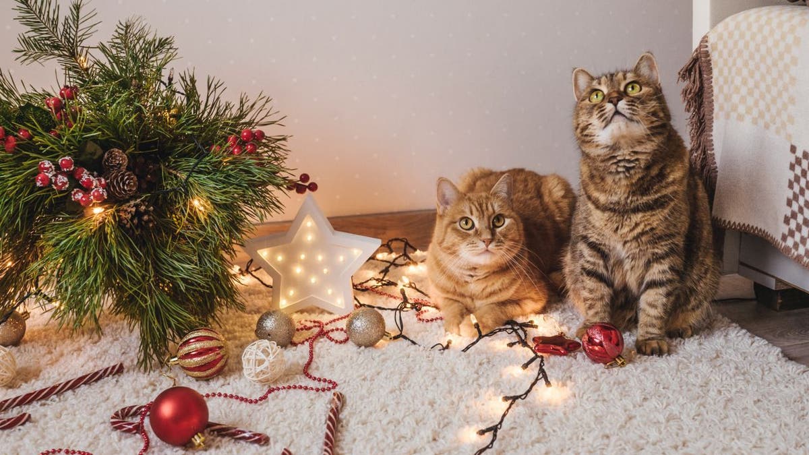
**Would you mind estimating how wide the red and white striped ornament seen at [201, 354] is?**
The red and white striped ornament seen at [201, 354] is approximately 0.09 meters in width.

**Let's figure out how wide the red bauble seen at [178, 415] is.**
The true width of the red bauble seen at [178, 415] is 0.08 meters.

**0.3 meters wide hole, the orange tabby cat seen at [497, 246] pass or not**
Yes

